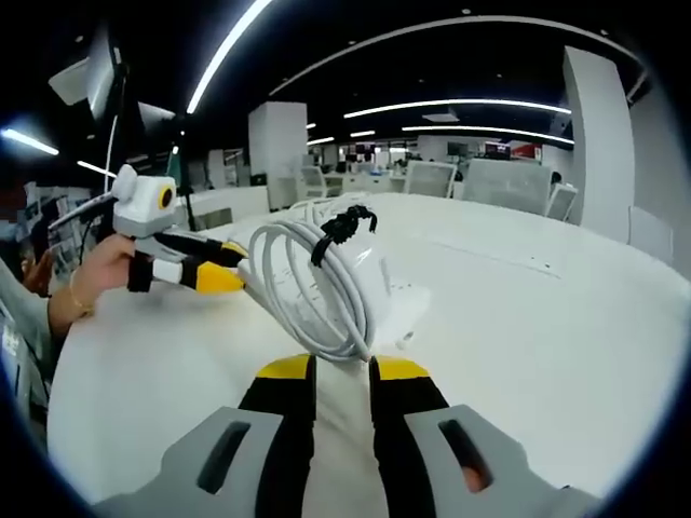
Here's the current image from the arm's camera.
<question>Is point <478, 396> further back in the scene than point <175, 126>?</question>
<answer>No</answer>
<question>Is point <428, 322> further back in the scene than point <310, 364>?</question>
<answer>Yes</answer>
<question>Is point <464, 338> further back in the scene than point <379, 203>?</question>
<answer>No</answer>
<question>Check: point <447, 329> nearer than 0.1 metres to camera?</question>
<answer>No</answer>
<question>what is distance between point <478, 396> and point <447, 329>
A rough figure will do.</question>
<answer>~0.07 metres</answer>
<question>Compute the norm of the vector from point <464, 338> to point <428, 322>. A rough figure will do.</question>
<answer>~0.04 metres</answer>
